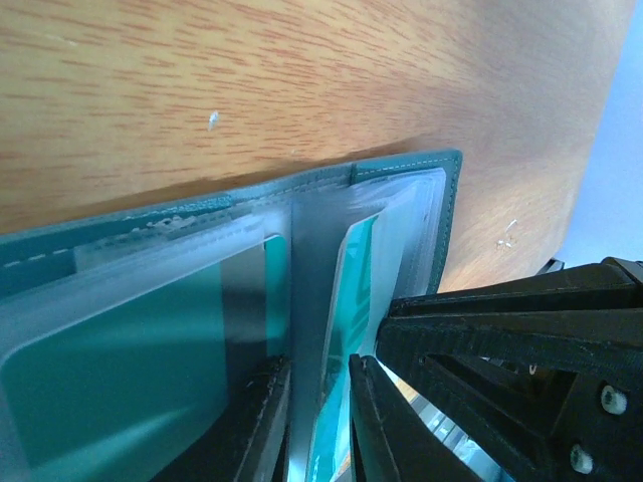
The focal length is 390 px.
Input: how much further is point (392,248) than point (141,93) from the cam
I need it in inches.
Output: From the viewpoint, point (392,248) is farther than point (141,93) by approximately 2.1 inches.
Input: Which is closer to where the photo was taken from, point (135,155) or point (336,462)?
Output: Of point (135,155) and point (336,462), the shallower in depth is point (135,155).
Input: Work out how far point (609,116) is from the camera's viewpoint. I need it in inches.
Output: From where the picture was taken, point (609,116) is about 21.4 inches away.
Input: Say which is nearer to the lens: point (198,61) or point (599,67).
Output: Between point (198,61) and point (599,67), the one that comes first in depth is point (198,61).
